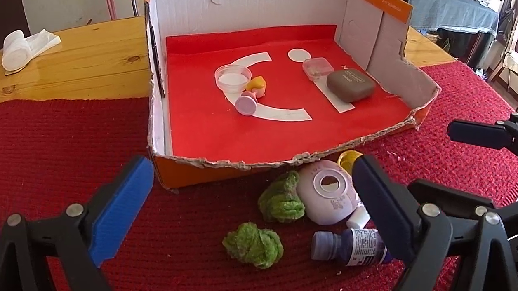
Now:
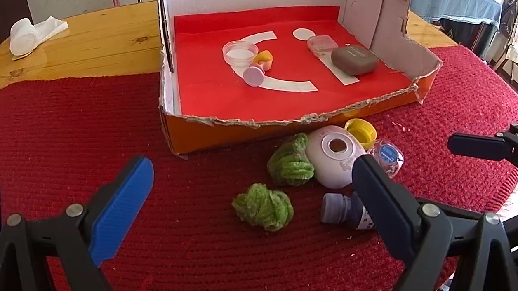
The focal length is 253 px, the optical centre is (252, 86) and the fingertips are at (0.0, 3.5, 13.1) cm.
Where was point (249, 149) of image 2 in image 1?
[240, 184]
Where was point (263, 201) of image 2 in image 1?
[253, 242]
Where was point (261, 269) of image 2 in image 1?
out of view
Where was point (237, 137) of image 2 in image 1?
[227, 176]
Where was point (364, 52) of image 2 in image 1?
[360, 77]
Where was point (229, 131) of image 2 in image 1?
[219, 172]
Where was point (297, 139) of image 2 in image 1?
[288, 177]
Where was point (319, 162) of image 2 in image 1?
[310, 200]
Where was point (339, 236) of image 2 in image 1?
[328, 272]
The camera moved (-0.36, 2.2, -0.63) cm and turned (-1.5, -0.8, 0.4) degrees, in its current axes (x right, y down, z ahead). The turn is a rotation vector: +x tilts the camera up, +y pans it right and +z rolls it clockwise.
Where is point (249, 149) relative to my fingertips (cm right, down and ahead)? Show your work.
In image 1: (240, 184)
Lens distortion: too large to triangulate
Depth: about 19.9 cm
Right of the camera = (x - centre x) * depth / focal length = (249 - 252) * 19.9 / 253 = -0.2 cm
Down from the camera = (y - centre y) * depth / focal length = (149 - 86) * 19.9 / 253 = 5.0 cm
From the fingertips = (right, down, depth) - fingertips = (-0.2, 5.0, 19.9) - (0.0, 3.5, 13.1) = (-0.2, 1.5, 6.8) cm
If I closed now, would that point be between the fingertips? no
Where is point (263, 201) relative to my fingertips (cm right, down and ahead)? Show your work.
In image 1: (253, 242)
Lens distortion: too large to triangulate
Depth: about 14.3 cm
Right of the camera: about 0.7 cm
Down from the camera: about 7.0 cm
From the fingertips = (right, down, depth) - fingertips = (0.7, 7.0, 14.3) - (0.0, 3.5, 13.1) = (0.7, 3.5, 1.2) cm
If I closed now, would that point be between the fingertips? no
